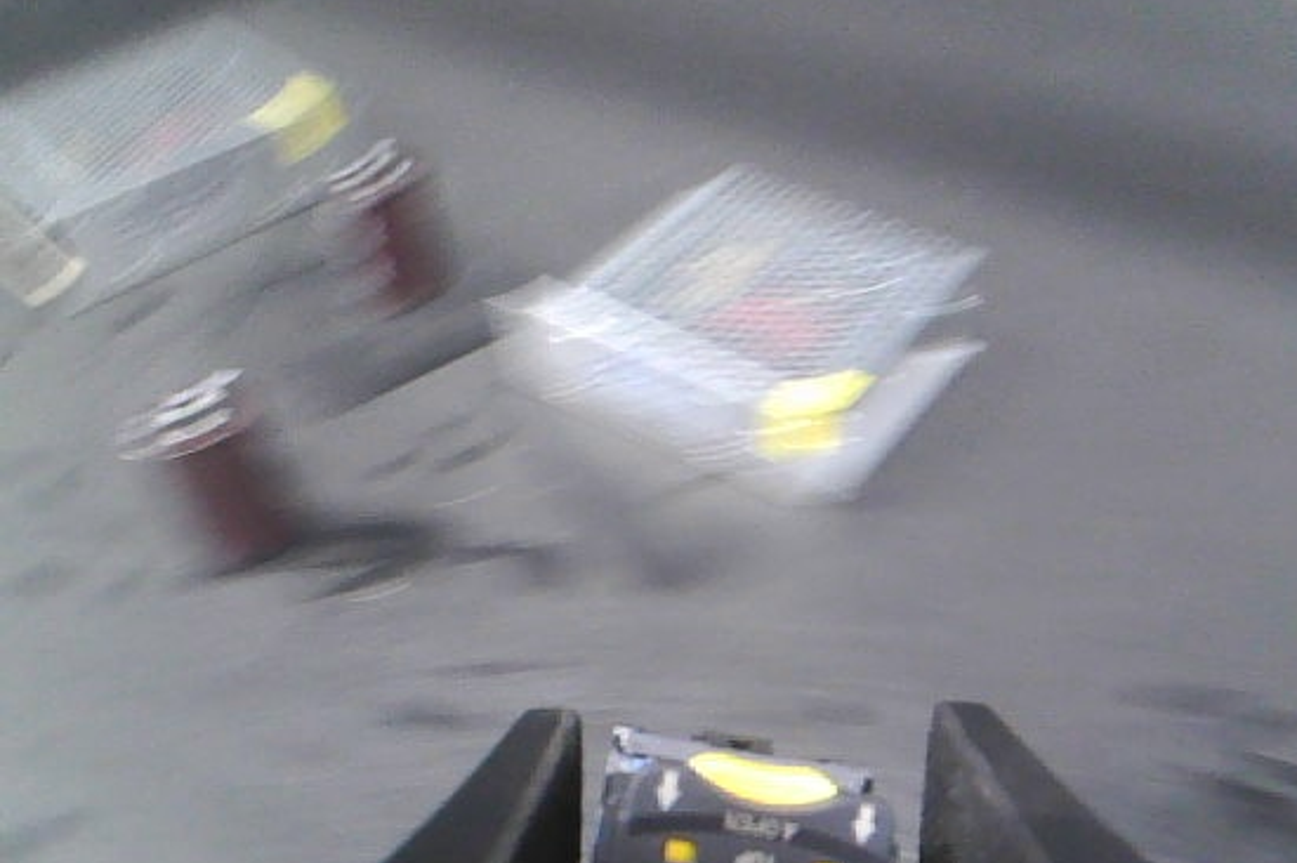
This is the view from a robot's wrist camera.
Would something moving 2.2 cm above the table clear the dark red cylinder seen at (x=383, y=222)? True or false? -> False.
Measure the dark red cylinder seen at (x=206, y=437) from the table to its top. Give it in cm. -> It's 5.4 cm tall.
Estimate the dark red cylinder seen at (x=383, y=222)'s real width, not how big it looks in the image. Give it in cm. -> Around 5.2 cm across.
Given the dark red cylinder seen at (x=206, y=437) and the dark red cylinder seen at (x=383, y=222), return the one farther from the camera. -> The dark red cylinder seen at (x=383, y=222), by depth.
